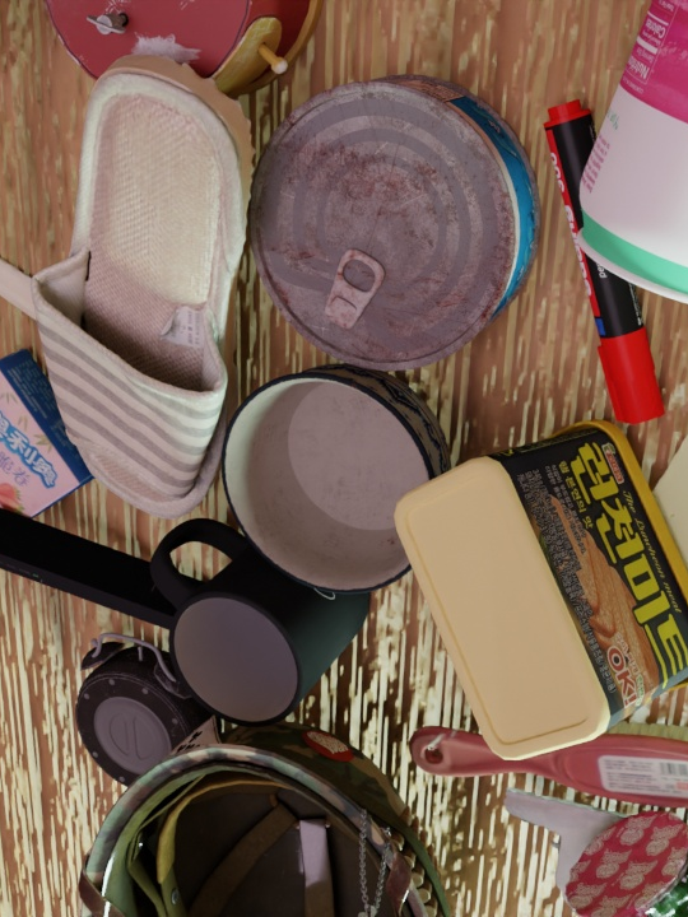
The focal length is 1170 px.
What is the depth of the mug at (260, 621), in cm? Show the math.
Edge pixels: (150, 561), (341, 653)
True size ~ 11.5 cm
Size in pixels = sqrt((341 - 150)**2 + (653 - 561)**2) = 212 px
Distance from the camera = focal length * true size / size in pixels = 1170 * 11.5 / 212 = 63.5 cm
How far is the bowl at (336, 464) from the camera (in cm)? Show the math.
Edge pixels: (221, 467), (450, 467)
True size ~ 11.6 cm
Size in pixels = 450 - 221 = 229 px
Distance from the camera = focal length * true size / size in pixels = 1170 * 11.6 / 229 = 59.3 cm
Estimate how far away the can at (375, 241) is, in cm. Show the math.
Edge pixels: (396, 75), (396, 372)
True size ~ 13.8 cm
Size in pixels = 372 - 75 = 297 px
Distance from the camera = focal length * true size / size in pixels = 1170 * 13.8 / 297 = 54.4 cm
